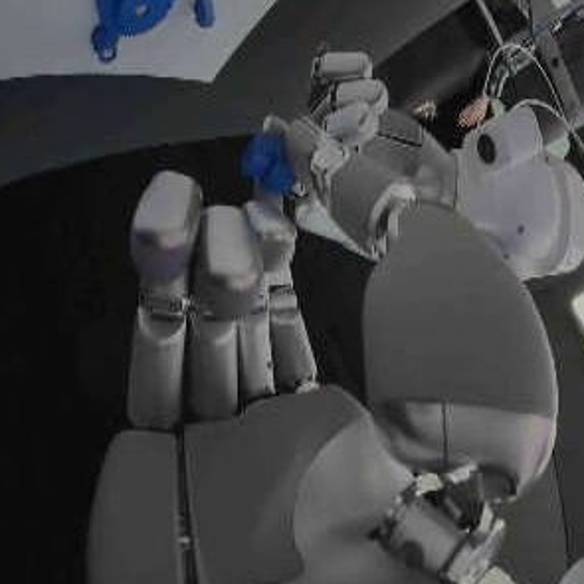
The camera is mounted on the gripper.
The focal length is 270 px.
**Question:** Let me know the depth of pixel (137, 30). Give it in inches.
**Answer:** 5

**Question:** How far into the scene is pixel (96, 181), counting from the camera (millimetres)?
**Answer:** 521

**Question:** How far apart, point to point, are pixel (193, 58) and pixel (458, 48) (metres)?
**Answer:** 1.20

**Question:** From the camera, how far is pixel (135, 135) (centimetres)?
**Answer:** 30

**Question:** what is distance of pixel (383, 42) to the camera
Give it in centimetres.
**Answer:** 42

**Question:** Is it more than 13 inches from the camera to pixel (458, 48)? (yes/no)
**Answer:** yes

